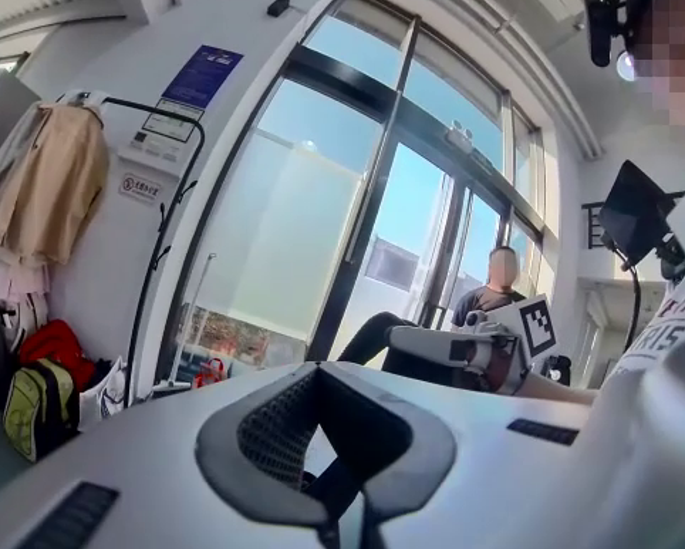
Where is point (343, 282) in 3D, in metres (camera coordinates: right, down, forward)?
(0.006, 0.054, 1.474)

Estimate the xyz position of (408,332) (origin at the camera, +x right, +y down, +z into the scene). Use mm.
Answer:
(64, 56, 205)

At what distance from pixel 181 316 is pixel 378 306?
137.7 centimetres

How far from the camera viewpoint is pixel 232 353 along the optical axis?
137.1 cm

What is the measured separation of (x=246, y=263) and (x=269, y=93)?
4.050ft

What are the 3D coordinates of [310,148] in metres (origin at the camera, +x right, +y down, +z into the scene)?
(-0.217, -0.914, 1.395)

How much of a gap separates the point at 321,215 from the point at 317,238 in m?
0.17

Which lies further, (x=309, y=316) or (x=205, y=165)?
(x=309, y=316)

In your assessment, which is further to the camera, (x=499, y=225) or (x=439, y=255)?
(x=499, y=225)

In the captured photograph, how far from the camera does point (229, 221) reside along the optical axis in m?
1.25

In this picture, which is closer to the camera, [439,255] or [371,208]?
[371,208]

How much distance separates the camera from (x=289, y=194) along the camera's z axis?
4.504 ft

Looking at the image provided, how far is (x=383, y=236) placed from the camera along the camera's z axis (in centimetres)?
157.3

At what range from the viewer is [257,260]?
4.395 feet

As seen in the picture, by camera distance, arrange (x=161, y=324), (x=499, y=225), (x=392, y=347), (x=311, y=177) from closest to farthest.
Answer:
(x=392, y=347)
(x=161, y=324)
(x=311, y=177)
(x=499, y=225)

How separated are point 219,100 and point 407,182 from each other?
4.702 feet

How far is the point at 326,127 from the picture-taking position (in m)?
1.42

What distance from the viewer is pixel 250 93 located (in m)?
0.95

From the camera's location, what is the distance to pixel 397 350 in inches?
8.05

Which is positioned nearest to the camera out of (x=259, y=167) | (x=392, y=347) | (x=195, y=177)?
(x=392, y=347)

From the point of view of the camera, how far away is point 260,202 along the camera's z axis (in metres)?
1.31

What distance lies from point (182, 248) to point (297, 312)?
2.753 feet

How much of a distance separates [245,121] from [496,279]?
1940 mm
